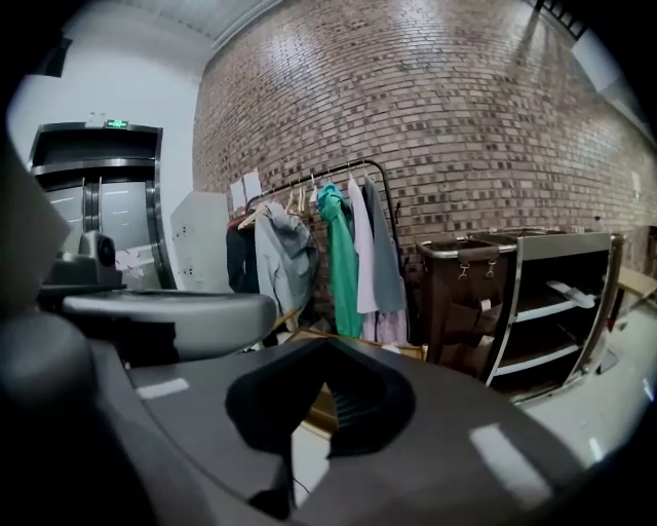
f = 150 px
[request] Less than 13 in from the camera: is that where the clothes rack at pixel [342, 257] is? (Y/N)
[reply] N.
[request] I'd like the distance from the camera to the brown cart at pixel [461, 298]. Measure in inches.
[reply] 17.7 in from the camera.
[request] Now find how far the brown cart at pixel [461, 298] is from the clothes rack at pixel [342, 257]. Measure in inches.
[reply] Around 19.3 in.
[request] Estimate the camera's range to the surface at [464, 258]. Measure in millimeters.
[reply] 403 mm, roughly.
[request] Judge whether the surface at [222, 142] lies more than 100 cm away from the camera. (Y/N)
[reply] Y.
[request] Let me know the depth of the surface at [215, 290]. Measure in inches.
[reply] Around 54.7 in.
